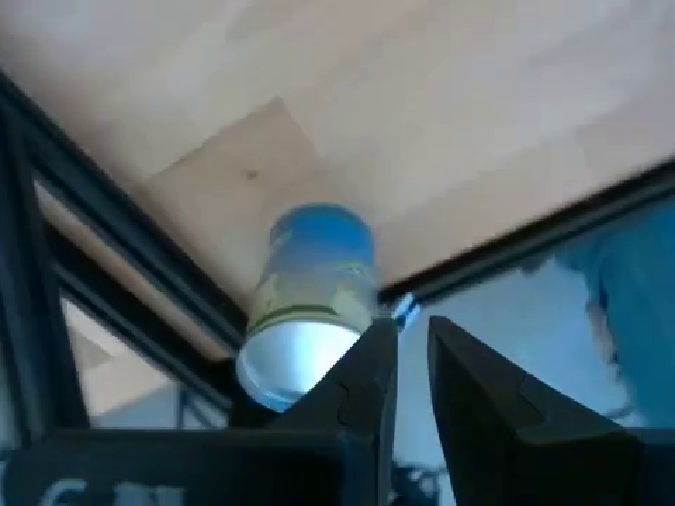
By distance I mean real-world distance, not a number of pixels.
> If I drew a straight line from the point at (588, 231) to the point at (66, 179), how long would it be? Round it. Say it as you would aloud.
thirty-one centimetres
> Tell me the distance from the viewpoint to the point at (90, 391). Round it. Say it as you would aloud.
forty centimetres
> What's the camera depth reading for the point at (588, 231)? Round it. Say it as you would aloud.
twenty-seven centimetres
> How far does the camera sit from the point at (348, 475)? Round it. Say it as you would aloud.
four centimetres
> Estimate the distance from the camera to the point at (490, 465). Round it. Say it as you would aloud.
six centimetres
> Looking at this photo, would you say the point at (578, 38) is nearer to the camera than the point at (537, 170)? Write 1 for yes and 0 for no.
1
